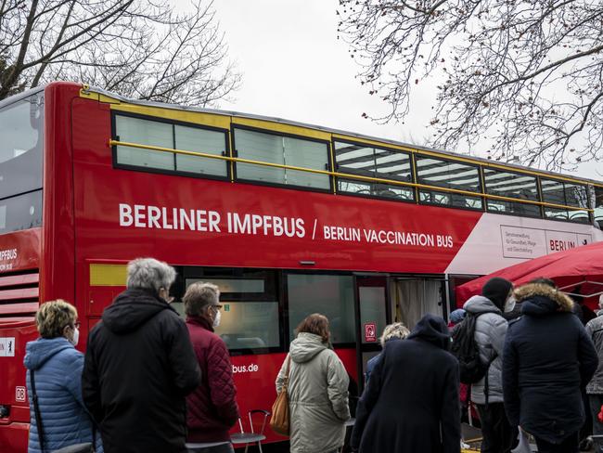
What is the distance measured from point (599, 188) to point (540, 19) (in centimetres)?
683

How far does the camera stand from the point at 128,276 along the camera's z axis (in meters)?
4.30

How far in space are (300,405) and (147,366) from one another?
2564mm

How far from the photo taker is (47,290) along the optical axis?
6988mm

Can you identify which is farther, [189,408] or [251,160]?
[251,160]

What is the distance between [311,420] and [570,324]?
2192mm

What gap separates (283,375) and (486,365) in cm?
177

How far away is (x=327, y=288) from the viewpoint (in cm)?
947

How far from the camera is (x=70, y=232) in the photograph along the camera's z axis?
7230 mm

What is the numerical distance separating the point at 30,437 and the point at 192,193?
397 cm

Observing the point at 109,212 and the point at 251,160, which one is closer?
the point at 109,212

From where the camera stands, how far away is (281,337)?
883 cm

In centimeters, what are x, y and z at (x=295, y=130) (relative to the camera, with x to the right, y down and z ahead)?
(-8, -121, 955)

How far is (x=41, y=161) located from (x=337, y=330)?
421cm

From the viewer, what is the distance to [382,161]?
1059 cm

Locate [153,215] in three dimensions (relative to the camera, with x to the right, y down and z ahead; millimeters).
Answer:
(-1544, -111, 7914)

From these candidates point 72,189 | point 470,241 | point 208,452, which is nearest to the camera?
point 208,452

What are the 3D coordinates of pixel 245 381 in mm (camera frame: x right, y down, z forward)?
(-618, 1701, 8352)

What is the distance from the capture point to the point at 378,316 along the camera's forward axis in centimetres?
999

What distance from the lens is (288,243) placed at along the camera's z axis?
9.10 m

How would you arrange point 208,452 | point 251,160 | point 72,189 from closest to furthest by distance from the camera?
point 208,452 < point 72,189 < point 251,160

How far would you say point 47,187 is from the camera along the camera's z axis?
23.6 feet
